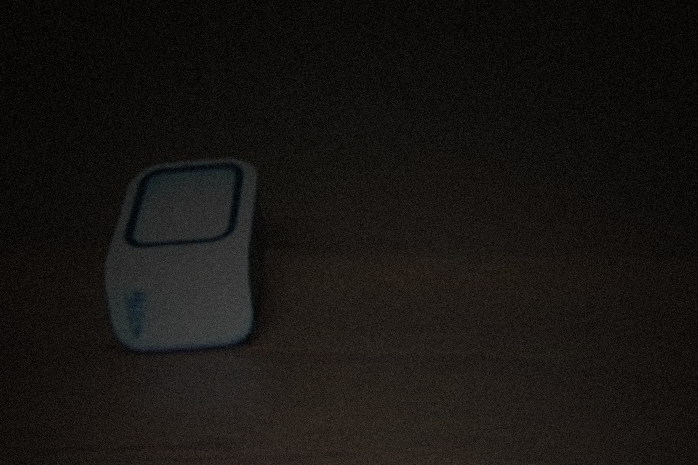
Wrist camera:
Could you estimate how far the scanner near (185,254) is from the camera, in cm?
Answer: 51.7
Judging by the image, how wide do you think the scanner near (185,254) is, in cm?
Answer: 9.5
